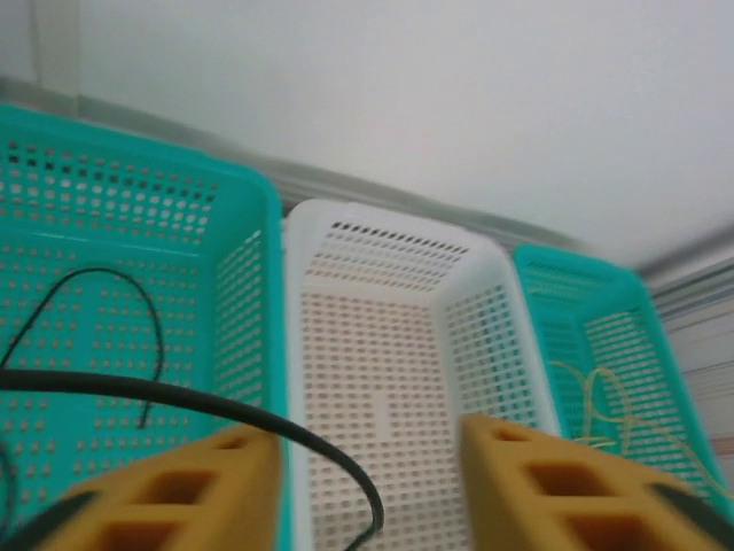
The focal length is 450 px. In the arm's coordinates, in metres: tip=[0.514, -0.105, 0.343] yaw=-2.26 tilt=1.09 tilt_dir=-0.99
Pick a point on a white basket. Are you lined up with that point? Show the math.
White basket: at (411, 338)
Spot straight below the gripper: (154, 513)
Offset right in the image ≈ 0.232 m
Offset up in the image ≈ 0.186 m
Image right, in the arm's axes = (cos(yaw), sin(yaw)) = (cos(-2.26), sin(-2.26)) = (-0.636, -0.772)
Image up, in the arm's axes = (-sin(yaw), cos(yaw)) = (0.772, -0.636)
Move = offset right · image right + offset up · image up = 0.232 · (-0.636, -0.772) + 0.186 · (0.772, -0.636) = (-0.004, -0.297) m
Target = tip + move = (0.514, -0.105) + (-0.004, -0.297) = (0.510, -0.402) m
Distance to move = √((-0.004)² + (-0.297)²) = 0.297 m
Lined up (within 0.02 m)? 0.297 ≥ 0.02, so no
